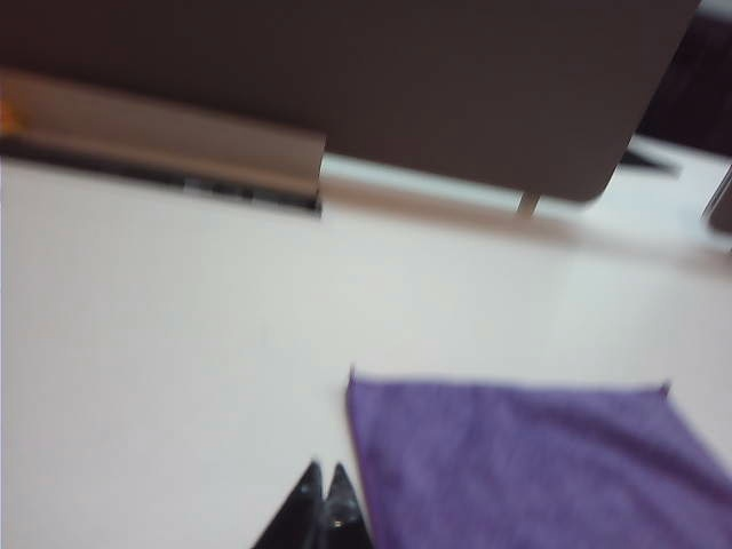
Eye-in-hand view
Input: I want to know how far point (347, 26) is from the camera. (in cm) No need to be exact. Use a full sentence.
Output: From the lens, point (347, 26) is about 57 centimetres away.
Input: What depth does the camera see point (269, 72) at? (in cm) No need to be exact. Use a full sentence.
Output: The range from the camera to point (269, 72) is 59 centimetres.
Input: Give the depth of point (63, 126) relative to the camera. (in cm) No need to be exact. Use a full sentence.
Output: The depth of point (63, 126) is 58 centimetres.
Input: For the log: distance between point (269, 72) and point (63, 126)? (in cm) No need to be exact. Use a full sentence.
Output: distance from point (269, 72) to point (63, 126) is roughly 23 centimetres
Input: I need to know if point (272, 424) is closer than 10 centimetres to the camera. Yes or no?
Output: No.
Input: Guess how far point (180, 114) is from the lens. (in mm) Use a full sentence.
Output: The camera sees point (180, 114) at a depth of 590 millimetres.
